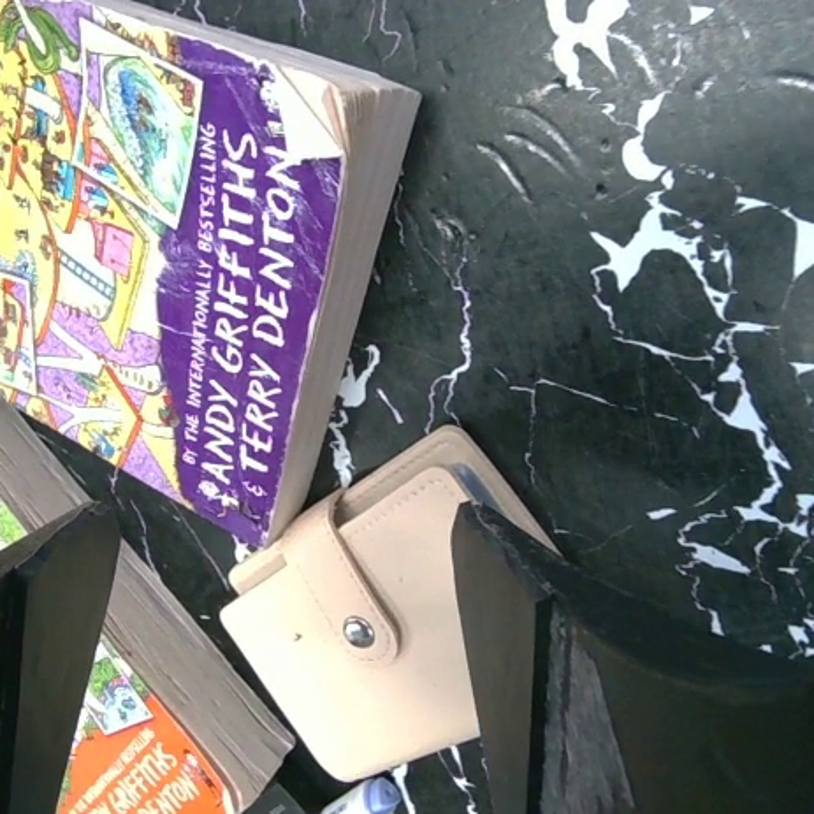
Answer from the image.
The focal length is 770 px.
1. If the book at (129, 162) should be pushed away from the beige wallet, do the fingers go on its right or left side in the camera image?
Right
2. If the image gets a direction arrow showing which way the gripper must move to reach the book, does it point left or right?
Left
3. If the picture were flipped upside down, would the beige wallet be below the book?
No
